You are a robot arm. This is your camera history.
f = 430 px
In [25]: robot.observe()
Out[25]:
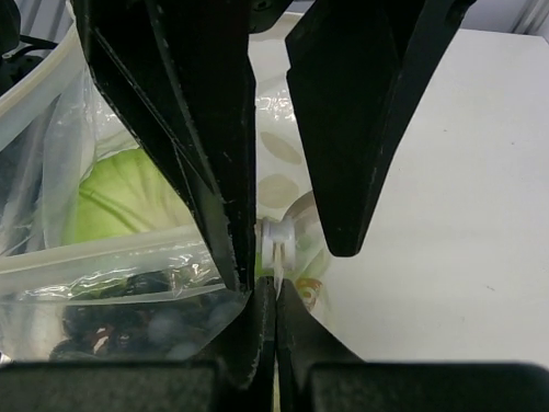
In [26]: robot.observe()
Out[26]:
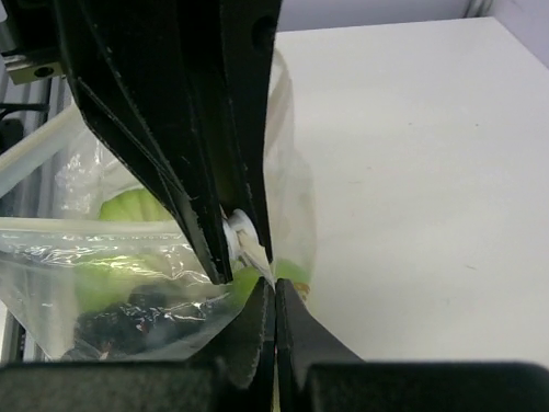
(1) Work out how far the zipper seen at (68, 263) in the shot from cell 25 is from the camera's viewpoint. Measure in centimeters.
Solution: About 12.8 cm.
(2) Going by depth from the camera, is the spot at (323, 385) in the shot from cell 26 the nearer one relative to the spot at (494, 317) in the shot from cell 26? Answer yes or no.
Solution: yes
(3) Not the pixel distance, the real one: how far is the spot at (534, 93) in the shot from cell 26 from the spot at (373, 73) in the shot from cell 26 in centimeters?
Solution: ~23.6 cm
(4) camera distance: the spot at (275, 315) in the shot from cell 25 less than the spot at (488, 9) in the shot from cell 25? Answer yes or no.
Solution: yes
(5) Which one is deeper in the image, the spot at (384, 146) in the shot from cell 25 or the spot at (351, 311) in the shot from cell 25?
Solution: The spot at (351, 311) in the shot from cell 25 is the more distant one.
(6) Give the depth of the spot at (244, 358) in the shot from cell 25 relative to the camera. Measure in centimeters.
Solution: Roughly 7.8 cm.
